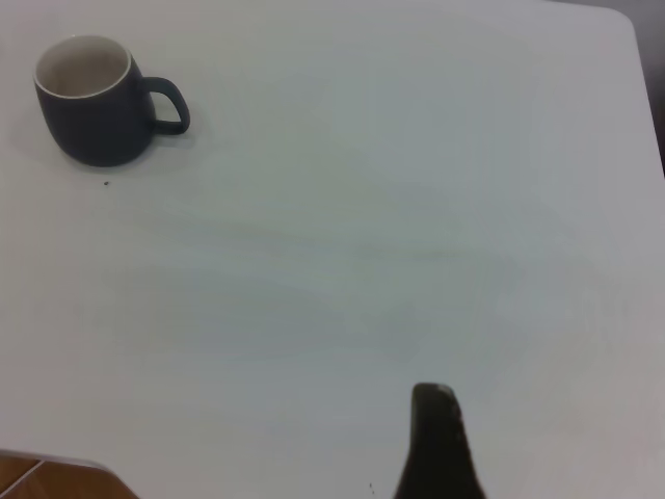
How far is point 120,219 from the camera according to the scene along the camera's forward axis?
557 mm

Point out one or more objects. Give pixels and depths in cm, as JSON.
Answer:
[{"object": "grey cup", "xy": [94, 103], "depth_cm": 51.5}]

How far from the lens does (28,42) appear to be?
671mm

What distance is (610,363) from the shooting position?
1.624 feet

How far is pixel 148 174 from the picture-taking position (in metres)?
0.584

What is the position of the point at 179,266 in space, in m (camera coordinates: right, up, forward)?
(-0.124, -0.010, 0.534)

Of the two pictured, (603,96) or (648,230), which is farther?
(603,96)

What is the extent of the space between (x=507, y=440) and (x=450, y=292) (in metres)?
0.124

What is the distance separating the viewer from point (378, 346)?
499 mm

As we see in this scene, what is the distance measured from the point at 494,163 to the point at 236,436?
340 mm

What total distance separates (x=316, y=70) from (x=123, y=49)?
0.206m

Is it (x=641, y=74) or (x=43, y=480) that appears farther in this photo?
(x=641, y=74)

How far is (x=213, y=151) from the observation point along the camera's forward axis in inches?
23.59

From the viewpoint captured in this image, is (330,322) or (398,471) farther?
(330,322)

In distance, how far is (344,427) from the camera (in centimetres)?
46.5

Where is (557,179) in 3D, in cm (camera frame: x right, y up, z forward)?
(21.3, 7.0, 58.8)

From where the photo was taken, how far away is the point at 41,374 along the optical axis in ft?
1.584

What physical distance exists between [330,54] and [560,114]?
0.793 feet
